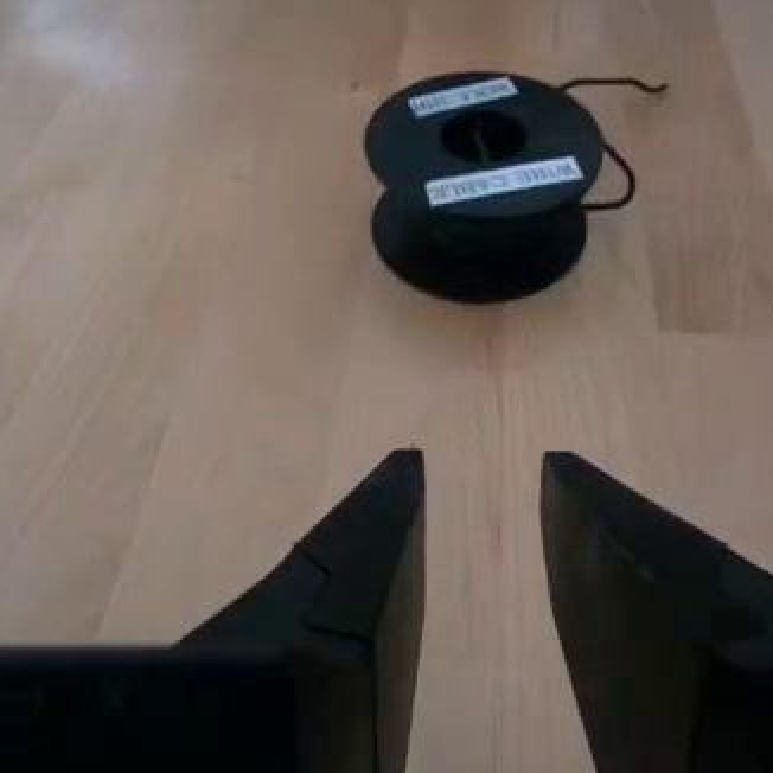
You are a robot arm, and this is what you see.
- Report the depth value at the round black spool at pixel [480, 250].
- 8.7 inches
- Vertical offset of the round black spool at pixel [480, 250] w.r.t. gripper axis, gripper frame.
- up 0.3 inches
